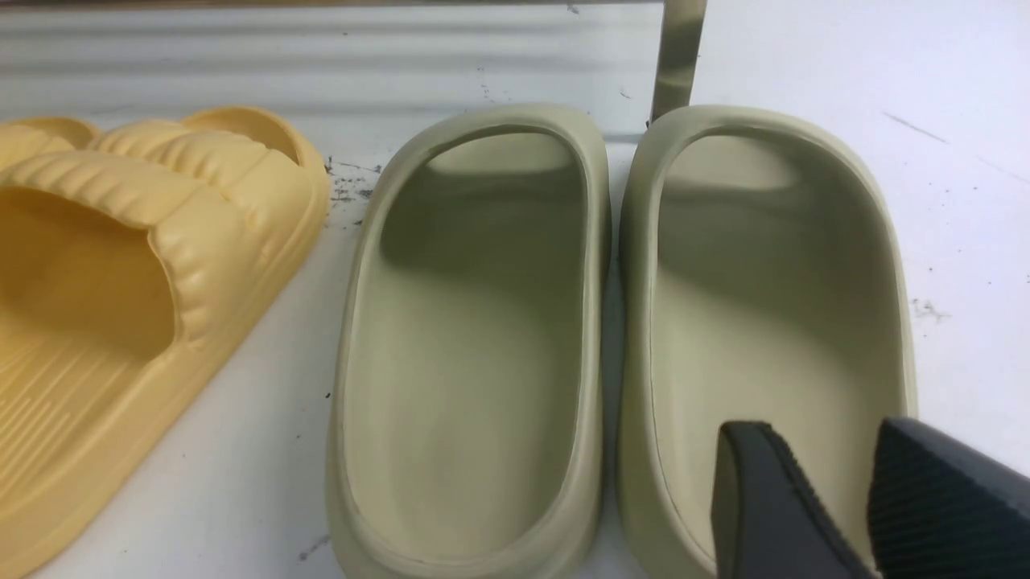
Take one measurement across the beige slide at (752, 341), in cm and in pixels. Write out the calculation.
Actual size: about 11.0 cm
Edge pixels: (624, 341), (912, 341)
Size in pixels = 912 - 624 = 288 px
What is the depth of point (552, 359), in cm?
29.6
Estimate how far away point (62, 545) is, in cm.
25.0
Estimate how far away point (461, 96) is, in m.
0.450
